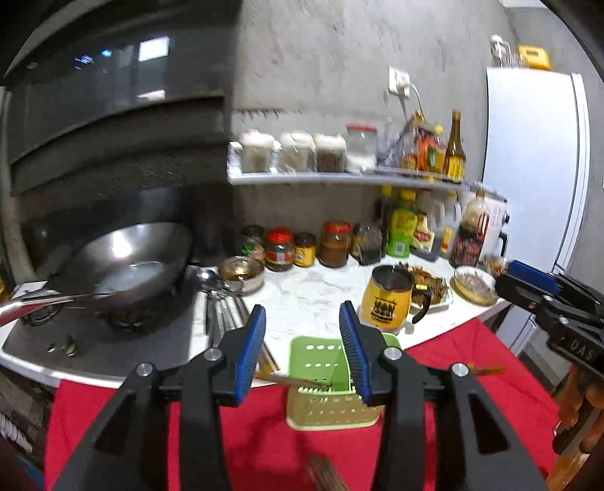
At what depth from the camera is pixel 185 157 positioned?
1.727ft

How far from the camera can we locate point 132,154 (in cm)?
46.1

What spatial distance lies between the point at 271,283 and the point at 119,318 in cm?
42.1

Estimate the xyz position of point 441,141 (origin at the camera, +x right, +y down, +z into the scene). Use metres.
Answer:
(0.470, -0.381, 0.611)

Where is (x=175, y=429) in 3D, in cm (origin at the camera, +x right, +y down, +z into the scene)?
(-19.1, 26.5, 23.9)

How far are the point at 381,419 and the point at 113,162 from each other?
0.851m

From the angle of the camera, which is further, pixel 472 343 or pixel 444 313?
pixel 444 313

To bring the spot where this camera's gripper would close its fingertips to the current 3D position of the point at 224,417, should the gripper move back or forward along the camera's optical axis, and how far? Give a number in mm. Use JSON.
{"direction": "forward", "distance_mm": 147}

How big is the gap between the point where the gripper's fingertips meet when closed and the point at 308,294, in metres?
0.468

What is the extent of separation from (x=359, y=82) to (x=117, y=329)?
0.926m

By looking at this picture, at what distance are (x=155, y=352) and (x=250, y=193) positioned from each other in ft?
1.563

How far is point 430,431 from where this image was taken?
245 millimetres

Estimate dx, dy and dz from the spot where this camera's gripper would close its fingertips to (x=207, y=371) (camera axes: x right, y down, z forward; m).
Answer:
(-0.032, 0.005, -0.063)

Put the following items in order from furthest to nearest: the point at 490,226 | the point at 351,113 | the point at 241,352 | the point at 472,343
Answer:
the point at 490,226, the point at 351,113, the point at 472,343, the point at 241,352

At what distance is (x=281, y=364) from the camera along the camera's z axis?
392 mm

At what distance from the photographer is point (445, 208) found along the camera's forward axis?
0.741 metres

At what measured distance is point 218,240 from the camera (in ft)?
2.155

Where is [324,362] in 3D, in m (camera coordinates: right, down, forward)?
(0.032, 0.150, 0.300)

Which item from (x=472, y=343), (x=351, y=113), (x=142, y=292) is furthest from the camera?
(x=351, y=113)

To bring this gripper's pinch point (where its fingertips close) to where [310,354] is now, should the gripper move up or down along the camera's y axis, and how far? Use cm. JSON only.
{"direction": "down", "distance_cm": 10.1}

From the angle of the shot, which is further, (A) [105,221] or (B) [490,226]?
(B) [490,226]

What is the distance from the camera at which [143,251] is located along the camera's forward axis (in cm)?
52.6

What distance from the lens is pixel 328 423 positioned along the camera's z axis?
10.47 inches

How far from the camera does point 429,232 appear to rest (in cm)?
73.4

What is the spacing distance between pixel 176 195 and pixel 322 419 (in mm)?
621

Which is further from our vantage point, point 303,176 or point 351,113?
point 351,113

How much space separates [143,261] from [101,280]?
136mm
